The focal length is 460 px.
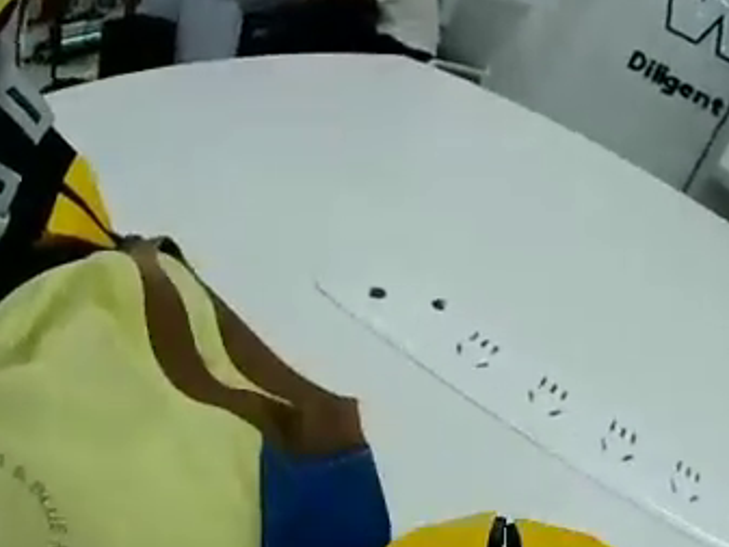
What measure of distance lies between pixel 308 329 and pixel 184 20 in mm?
2215

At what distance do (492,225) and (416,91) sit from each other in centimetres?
37.3

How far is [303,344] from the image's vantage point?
0.207 m

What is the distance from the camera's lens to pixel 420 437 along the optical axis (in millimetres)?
176

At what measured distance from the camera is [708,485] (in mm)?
164

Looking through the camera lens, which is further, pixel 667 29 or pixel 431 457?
pixel 667 29

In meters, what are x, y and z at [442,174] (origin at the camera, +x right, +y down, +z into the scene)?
(0.066, -0.088, 0.393)

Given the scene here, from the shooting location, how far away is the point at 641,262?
345 millimetres

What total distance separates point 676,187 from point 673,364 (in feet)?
6.981

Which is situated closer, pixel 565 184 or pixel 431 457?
pixel 431 457

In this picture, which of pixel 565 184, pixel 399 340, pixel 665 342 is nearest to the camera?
pixel 399 340

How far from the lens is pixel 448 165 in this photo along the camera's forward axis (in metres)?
0.415

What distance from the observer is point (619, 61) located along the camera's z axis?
1848 millimetres

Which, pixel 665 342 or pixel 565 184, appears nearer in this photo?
pixel 665 342

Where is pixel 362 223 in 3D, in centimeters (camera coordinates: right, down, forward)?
(-0.2, -3.2, 30.0)

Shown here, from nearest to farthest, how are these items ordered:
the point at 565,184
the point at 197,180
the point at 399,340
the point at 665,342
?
the point at 399,340
the point at 665,342
the point at 197,180
the point at 565,184

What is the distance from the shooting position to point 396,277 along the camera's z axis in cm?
25.9

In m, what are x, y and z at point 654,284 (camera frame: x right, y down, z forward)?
(0.233, 0.006, 0.317)

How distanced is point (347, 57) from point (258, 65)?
20.6 centimetres

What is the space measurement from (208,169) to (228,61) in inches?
13.84

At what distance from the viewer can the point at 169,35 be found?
190.3 cm

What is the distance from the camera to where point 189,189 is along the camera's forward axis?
0.298 m
